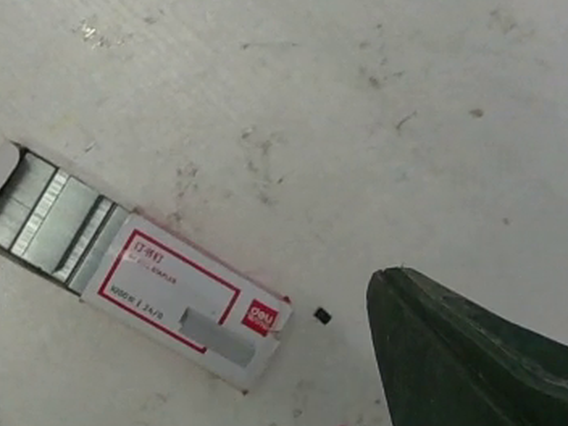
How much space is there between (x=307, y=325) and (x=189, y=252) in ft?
0.184

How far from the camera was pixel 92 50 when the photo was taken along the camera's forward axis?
0.249 meters

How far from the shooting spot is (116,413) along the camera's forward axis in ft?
0.848

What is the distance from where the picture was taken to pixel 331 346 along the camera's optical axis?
0.271 m

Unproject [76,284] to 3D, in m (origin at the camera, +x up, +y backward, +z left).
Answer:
(-0.025, -0.240, 0.073)

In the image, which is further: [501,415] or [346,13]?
[346,13]

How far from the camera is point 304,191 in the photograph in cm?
26.6

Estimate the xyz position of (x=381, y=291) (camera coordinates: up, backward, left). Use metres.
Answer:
(-0.016, -0.145, -0.019)

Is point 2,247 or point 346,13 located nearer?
point 2,247

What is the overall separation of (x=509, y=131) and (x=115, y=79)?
150mm

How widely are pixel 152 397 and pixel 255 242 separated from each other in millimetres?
70

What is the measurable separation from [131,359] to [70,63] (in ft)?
0.367

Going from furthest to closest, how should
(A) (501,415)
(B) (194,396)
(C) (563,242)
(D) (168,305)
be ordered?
(C) (563,242), (B) (194,396), (D) (168,305), (A) (501,415)

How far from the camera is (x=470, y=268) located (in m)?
0.279

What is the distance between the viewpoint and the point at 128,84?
0.252m

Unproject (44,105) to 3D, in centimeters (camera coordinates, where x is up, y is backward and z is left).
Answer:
(3.9, -24.7, 8.8)

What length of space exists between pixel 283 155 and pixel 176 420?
10.7 centimetres

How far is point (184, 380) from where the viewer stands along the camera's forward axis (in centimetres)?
26.2

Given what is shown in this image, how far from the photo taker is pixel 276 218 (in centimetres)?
26.5

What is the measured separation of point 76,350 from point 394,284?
158 mm

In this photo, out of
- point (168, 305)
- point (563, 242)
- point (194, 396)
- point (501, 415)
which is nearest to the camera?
point (501, 415)

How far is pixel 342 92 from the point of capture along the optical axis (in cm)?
26.6
